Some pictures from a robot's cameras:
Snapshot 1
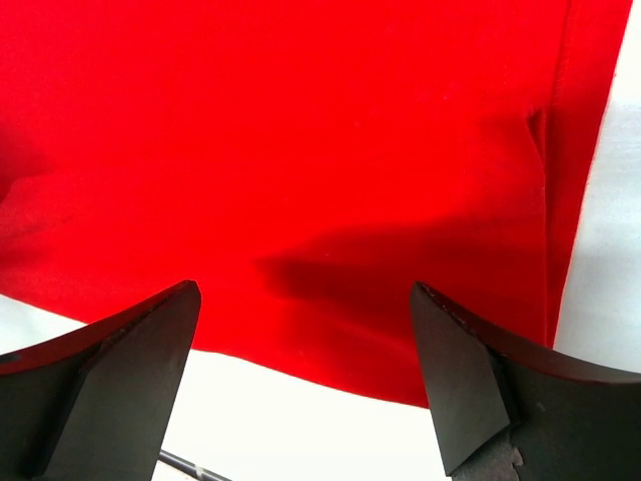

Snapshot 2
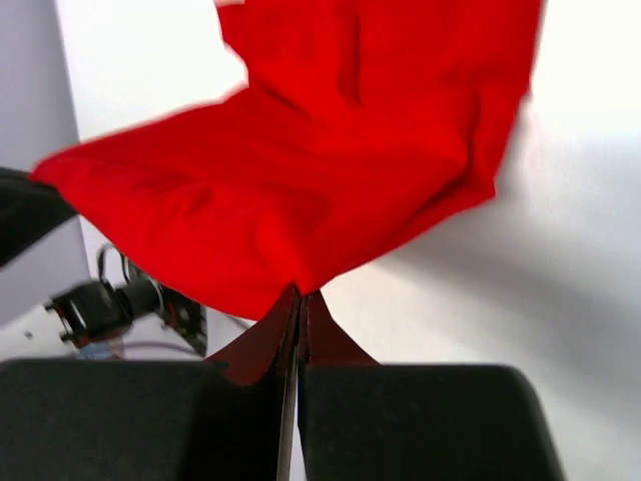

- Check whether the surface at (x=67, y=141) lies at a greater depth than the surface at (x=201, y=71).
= yep
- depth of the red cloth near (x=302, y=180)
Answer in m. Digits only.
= 0.26
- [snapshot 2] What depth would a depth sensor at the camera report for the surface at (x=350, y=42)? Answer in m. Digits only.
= 0.27
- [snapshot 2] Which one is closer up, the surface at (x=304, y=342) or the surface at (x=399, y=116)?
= surface at (x=304, y=342)
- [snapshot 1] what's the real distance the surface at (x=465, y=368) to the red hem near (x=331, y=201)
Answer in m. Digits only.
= 0.09
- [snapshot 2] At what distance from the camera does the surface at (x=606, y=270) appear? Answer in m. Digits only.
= 0.23
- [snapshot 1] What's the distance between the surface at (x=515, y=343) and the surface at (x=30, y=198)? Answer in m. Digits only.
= 0.31
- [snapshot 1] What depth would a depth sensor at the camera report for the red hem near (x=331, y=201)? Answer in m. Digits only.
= 0.17
